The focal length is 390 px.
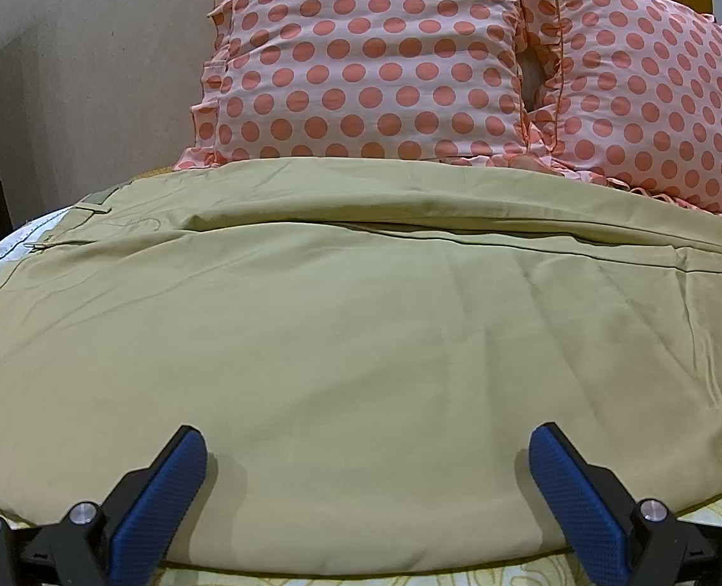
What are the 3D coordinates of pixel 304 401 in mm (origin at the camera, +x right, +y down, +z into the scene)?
(-20, 38, 131)

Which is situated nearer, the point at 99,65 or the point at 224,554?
the point at 224,554

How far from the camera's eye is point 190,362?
5.82 inches

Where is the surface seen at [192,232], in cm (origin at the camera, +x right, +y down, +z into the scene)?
(-11.5, -4.3, 24.5)

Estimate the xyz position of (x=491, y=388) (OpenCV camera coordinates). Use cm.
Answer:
(4.8, 3.4, 13.3)

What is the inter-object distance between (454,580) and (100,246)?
295 millimetres

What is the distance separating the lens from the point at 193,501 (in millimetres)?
93

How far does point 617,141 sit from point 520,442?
48.5 cm

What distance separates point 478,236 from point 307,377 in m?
0.159

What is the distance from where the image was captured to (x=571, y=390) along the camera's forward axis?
129 millimetres

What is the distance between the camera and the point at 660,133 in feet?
1.229

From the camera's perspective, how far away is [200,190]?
370mm

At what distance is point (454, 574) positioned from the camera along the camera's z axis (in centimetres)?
7.7

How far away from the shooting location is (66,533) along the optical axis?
0.050 m

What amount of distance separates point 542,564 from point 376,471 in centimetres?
5.7

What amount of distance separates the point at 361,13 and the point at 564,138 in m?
0.318

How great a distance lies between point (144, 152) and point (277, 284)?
1.968 feet

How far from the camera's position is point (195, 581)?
73 millimetres

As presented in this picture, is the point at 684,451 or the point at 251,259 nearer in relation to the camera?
the point at 684,451

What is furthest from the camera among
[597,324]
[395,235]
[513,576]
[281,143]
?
[281,143]

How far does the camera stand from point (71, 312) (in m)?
0.180

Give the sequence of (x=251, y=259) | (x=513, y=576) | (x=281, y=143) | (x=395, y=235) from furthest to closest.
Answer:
(x=281, y=143)
(x=395, y=235)
(x=251, y=259)
(x=513, y=576)

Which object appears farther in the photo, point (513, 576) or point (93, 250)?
point (93, 250)
